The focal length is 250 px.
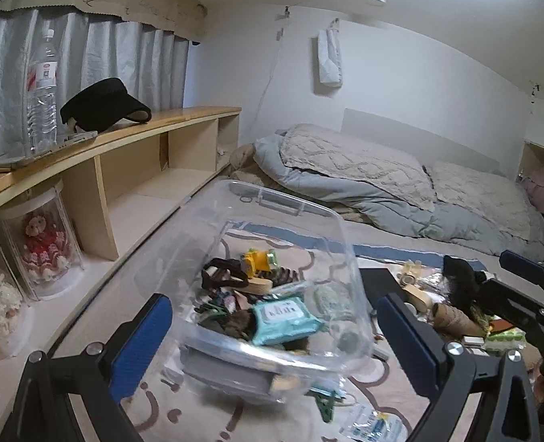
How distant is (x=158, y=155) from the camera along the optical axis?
101.1 cm

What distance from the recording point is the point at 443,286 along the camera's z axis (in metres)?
0.54

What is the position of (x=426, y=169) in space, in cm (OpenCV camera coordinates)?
(83.7, -28.3, 113.3)

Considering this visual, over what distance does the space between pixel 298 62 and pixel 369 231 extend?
3.074 ft

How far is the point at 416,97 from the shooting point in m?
1.07

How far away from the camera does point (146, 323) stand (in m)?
0.08

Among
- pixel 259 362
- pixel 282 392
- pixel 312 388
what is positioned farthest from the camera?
pixel 312 388

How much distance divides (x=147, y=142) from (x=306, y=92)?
0.83 metres

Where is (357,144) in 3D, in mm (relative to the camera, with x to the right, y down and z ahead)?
(392, -351, 1042)

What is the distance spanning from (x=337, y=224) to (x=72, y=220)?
1.994 ft

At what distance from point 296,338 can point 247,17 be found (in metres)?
1.47

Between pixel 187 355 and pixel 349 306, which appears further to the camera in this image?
pixel 349 306

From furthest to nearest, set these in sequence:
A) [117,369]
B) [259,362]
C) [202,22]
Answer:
[202,22] > [259,362] > [117,369]

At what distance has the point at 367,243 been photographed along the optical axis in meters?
0.79

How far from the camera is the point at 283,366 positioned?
182mm

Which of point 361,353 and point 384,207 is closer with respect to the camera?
point 361,353

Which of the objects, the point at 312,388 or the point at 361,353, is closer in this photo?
the point at 361,353

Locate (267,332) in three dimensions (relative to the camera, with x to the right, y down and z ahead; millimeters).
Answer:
(-6, 160, 329)

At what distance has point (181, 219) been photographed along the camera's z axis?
1.076 feet

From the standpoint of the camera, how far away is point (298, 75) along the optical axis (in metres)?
1.14

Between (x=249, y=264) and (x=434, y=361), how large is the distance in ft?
1.48

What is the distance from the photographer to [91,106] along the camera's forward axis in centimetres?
38.5

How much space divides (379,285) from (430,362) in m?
0.50
